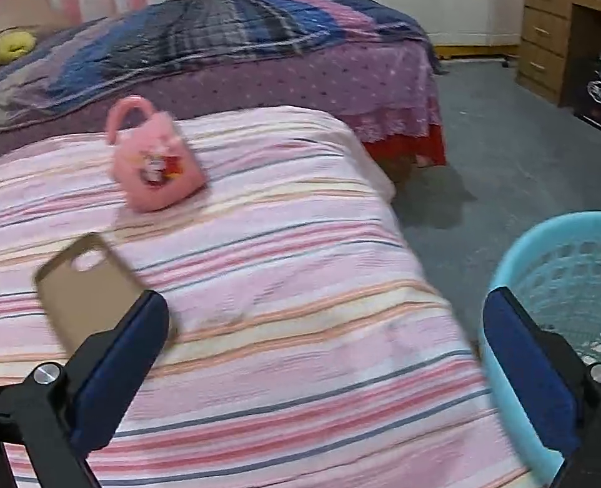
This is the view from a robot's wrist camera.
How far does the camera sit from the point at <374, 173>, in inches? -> 21.4 inches, roughly.
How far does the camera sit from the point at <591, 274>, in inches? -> 10.8 inches, roughly.
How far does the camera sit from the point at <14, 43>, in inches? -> 53.4 inches, roughly.
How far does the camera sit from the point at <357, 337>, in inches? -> 8.5 inches, roughly.
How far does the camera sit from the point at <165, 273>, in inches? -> 10.6 inches, roughly.
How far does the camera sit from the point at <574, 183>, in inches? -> 42.7 inches, roughly.
